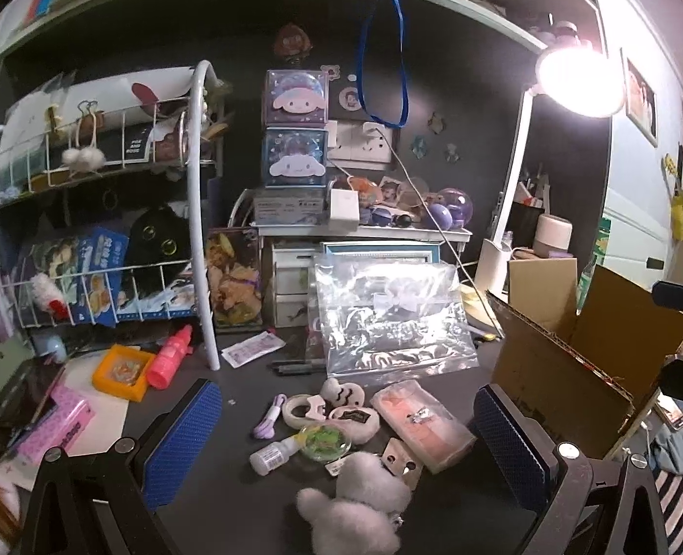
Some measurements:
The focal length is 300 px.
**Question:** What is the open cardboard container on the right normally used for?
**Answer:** Storing or shipping things

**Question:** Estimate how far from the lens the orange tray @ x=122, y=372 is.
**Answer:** About 282 millimeters.

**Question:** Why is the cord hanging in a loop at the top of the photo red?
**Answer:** It's blue, not red.

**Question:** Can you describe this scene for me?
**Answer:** A dark desk is crowded with small items, including a fluffy plush, a clear plastic bag and several small packets. A white wire rack full of things stands on the left, and an open cardboard box sits on the right under a lit lamp. The two jaws of a gripper reach in from the bottom of the view.

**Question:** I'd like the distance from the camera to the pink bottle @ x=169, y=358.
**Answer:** About 311 millimeters.

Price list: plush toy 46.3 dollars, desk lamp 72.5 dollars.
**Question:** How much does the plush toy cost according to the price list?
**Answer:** The plush toy costs 46.3 dollars.

